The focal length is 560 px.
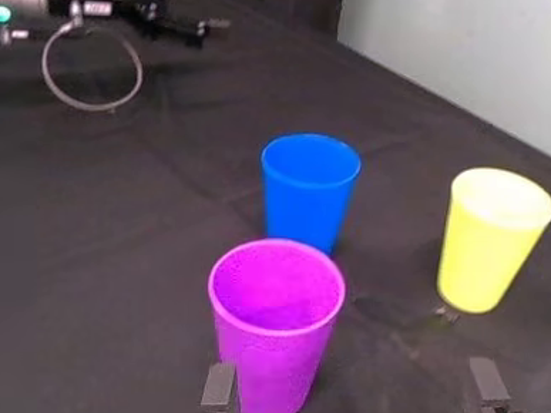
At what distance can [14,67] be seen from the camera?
0.63 meters

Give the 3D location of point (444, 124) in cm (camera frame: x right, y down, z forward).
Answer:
(18.6, -9.0, 60.5)

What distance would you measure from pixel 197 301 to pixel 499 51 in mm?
717

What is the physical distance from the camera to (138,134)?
53.3 centimetres

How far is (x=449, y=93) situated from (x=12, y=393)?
861 millimetres

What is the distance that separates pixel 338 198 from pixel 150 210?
0.16 metres

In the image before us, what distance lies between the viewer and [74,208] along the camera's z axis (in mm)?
435

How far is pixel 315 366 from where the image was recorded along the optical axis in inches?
11.03

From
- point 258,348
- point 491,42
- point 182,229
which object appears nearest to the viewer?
point 258,348

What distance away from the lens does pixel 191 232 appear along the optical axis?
0.42 metres

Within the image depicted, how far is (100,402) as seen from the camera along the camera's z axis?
304mm

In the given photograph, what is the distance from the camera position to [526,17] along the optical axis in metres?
0.81

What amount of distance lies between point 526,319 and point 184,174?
0.29 m

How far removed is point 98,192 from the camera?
17.90 inches

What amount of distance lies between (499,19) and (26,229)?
75.7 centimetres

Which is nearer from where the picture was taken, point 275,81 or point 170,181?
point 170,181

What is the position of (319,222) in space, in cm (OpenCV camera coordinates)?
(2.9, 1.0, 35.9)

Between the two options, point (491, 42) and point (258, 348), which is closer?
point (258, 348)

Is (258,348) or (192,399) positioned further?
(192,399)

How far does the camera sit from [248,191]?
1.544 ft

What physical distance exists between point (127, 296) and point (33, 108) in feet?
0.91

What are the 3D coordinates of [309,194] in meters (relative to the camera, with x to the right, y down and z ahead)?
(0.021, -0.007, 0.340)

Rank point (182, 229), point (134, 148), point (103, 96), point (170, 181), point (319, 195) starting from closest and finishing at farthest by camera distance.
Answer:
point (319, 195) < point (182, 229) < point (170, 181) < point (134, 148) < point (103, 96)
